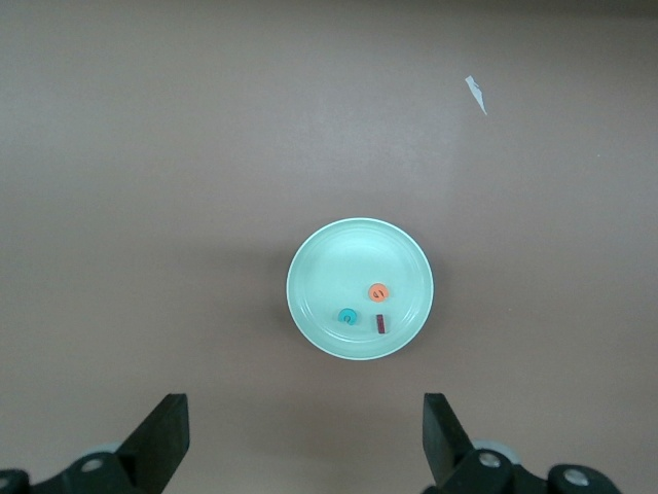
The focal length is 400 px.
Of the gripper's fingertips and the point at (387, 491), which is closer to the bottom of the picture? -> The point at (387, 491) is nearer the bottom of the picture than the gripper's fingertips.
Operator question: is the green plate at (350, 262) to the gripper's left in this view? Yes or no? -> no
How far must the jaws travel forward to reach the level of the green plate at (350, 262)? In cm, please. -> The axial distance from the jaws to the green plate at (350, 262) is 38.8 centimeters.
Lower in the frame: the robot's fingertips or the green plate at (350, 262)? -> In the frame, the robot's fingertips appear lower than the green plate at (350, 262).
